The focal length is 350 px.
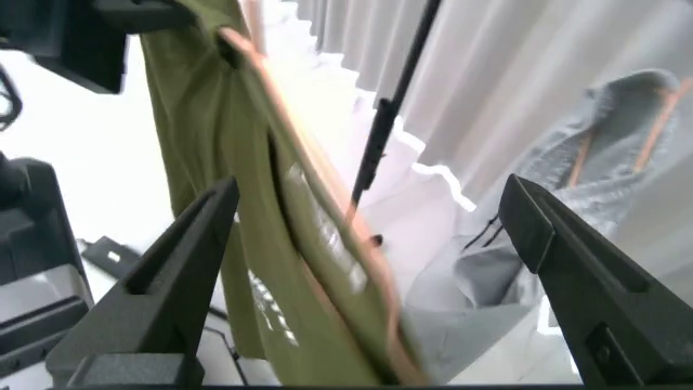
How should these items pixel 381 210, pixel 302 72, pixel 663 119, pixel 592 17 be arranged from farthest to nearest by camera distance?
pixel 302 72, pixel 381 210, pixel 592 17, pixel 663 119

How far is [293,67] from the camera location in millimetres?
1839

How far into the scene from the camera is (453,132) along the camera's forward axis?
4.644ft

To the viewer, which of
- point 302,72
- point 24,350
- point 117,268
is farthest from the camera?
point 302,72

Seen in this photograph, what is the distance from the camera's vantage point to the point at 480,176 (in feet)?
4.541

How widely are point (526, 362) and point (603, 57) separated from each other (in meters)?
0.998

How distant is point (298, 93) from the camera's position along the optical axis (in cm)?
173.6

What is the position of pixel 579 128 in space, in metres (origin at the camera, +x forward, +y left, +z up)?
(0.426, -0.294, 0.083)

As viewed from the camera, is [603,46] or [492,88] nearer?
[603,46]

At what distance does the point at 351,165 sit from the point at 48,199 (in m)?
1.156

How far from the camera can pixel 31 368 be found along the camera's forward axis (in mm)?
396

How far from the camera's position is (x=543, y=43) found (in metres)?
0.987

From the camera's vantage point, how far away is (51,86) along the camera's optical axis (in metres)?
1.440

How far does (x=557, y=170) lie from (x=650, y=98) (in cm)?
12.6

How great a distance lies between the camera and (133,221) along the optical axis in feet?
3.948

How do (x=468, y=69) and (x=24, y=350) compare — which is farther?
(x=468, y=69)

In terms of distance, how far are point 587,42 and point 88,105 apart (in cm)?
178.0

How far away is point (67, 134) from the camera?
1331 millimetres

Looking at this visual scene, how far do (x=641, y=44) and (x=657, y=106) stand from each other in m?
0.637

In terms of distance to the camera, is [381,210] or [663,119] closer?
[663,119]

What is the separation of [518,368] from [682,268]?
1.913 feet

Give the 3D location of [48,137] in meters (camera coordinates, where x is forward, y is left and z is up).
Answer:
(1.307, 1.130, 0.224)

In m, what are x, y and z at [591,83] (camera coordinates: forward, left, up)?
(0.917, -0.667, 0.299)
